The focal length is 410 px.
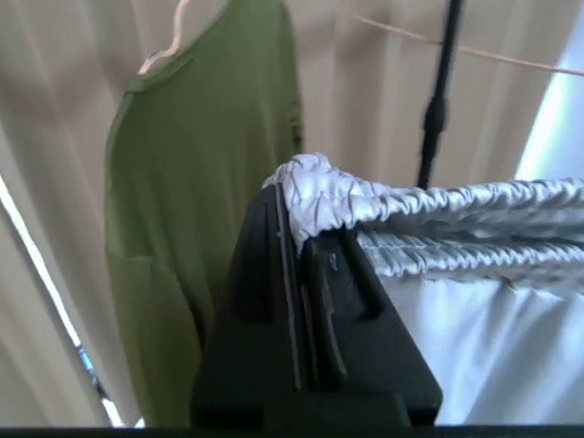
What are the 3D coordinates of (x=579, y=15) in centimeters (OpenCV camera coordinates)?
(64.7, -46.1, 97.1)

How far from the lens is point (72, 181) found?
22.93 inches

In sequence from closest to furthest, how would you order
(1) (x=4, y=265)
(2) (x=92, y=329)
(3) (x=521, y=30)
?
(1) (x=4, y=265), (2) (x=92, y=329), (3) (x=521, y=30)

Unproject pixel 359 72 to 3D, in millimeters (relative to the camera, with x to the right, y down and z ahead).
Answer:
(121, -268, 752)

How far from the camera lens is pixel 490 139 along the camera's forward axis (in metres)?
1.059

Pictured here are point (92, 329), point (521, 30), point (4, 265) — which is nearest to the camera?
point (4, 265)

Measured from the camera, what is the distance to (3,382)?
27.69 inches

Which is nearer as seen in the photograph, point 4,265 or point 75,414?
point 4,265

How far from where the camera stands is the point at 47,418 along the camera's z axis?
80.5 cm

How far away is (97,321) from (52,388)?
0.585ft

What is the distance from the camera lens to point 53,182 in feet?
1.869

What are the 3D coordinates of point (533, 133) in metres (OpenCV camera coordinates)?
(0.655, -0.235, 1.169)

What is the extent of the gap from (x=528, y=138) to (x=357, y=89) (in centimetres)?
64.7

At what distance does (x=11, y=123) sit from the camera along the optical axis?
0.502 meters

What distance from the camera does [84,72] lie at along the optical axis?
0.516 m

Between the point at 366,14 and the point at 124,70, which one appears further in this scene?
the point at 366,14

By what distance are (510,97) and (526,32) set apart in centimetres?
14.6

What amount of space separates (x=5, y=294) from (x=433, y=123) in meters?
0.693

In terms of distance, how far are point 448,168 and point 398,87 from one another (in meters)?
0.302

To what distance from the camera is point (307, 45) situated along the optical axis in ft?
2.197

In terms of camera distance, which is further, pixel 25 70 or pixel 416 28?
pixel 416 28

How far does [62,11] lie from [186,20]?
6.19 inches

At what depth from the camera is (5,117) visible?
1.621 feet
